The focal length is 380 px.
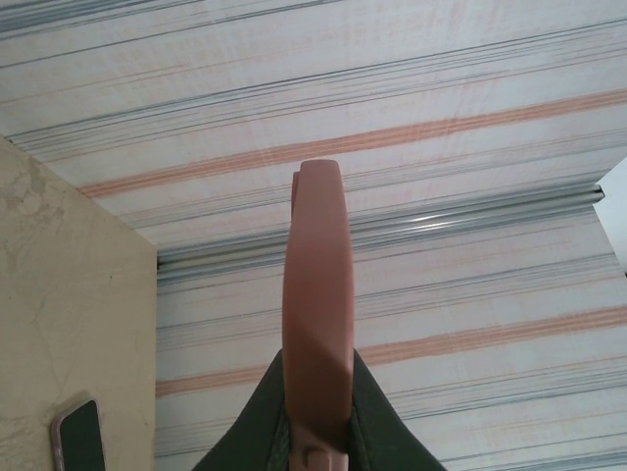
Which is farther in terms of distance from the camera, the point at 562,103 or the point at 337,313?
the point at 562,103

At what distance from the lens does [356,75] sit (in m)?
0.44

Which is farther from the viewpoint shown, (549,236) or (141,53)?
(549,236)

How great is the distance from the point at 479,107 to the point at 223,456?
56.6cm

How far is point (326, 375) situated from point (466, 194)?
2.536 ft

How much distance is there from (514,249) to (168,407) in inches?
30.35

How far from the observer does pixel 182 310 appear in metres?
0.81

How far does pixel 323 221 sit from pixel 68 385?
0.54m

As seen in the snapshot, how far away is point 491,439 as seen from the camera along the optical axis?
0.68m

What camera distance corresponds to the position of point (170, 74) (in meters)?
0.40

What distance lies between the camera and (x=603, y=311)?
0.74 meters

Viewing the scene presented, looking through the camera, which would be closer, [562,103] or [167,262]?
[562,103]

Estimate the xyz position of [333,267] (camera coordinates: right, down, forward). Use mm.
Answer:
(4, 6, 70)

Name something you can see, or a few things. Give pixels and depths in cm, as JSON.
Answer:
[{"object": "salmon-pink soft phone case", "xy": [318, 294], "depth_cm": 6.7}]

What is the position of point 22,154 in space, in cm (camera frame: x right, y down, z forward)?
(-35.3, -9.6, 46.4)

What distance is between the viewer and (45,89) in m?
0.39

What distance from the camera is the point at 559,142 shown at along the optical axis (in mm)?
638

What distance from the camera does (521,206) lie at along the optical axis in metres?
0.81
